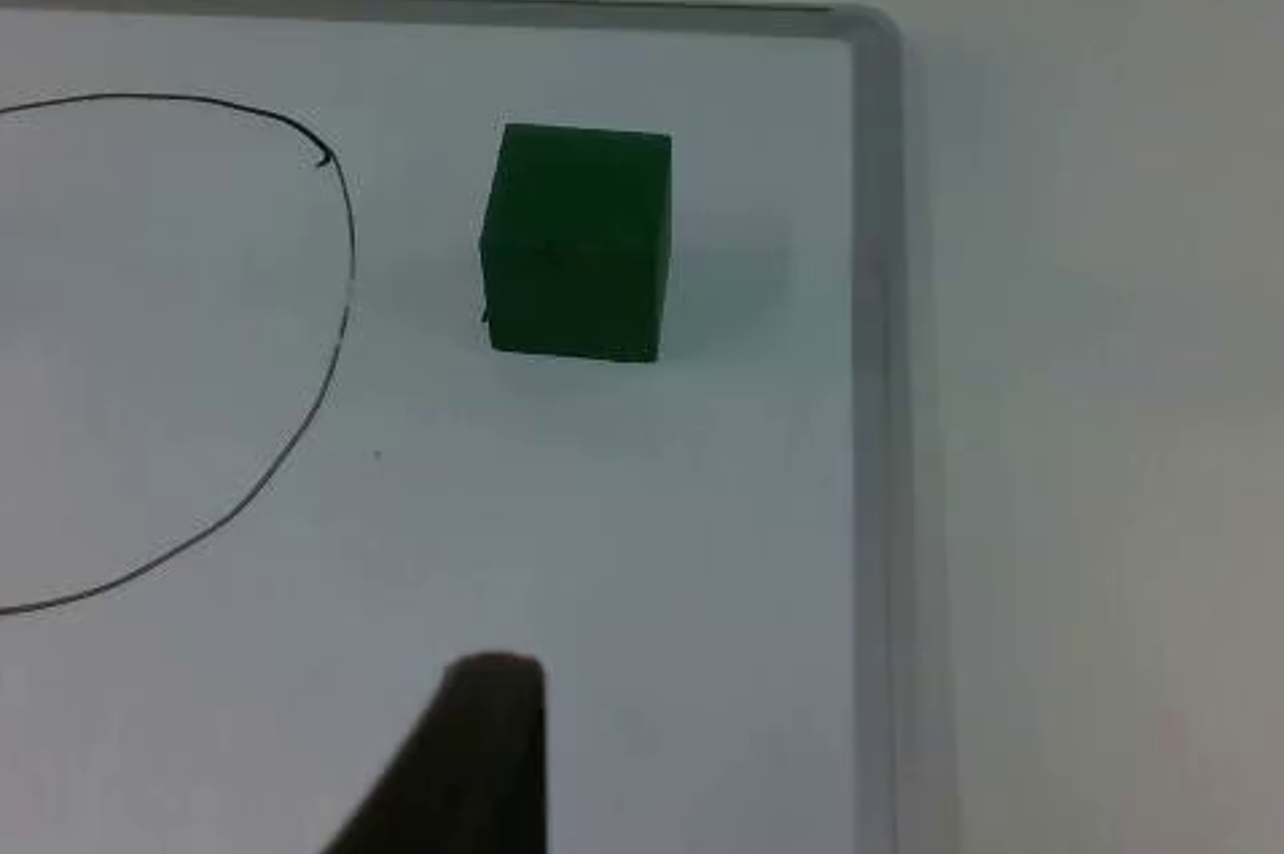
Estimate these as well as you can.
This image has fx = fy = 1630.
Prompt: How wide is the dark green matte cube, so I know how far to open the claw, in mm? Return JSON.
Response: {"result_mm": 52}

